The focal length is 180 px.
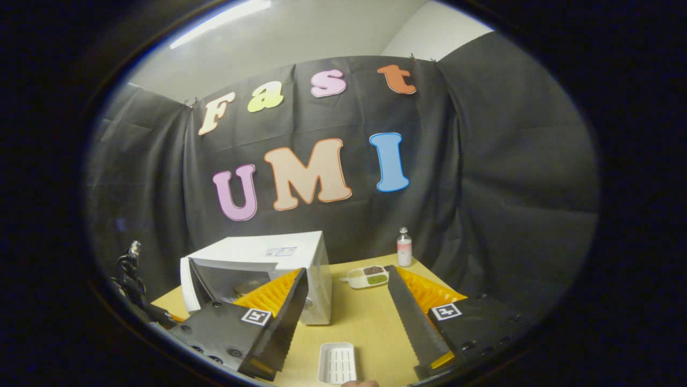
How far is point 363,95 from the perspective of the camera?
2.769 ft

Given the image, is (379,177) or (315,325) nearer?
(315,325)

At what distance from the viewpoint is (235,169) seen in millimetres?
807

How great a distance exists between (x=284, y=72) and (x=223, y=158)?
77.8 cm

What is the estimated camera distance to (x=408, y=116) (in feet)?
2.721

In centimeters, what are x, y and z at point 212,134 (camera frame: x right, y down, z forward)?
(-84.6, -45.0, 79.8)

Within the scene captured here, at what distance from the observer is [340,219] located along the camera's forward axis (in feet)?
2.735

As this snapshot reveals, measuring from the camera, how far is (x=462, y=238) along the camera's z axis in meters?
0.801

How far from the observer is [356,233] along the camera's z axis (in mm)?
835

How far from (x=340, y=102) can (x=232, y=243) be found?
3.107 ft

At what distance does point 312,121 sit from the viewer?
85.0cm

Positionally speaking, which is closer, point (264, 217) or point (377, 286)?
point (377, 286)

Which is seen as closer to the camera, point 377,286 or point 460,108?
point 377,286

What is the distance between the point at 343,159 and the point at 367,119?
0.955 ft

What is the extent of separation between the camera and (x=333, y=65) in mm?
891

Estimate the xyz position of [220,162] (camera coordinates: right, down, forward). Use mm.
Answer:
(-720, -229, 799)

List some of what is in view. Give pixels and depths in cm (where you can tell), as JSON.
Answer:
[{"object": "small white divided dish", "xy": [367, 276], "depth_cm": 63.0}, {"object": "white rectangular ribbed tray", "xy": [337, 363]}, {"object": "pink label", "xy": [404, 248], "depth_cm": 65.1}]

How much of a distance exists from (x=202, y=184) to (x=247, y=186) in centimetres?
34.8
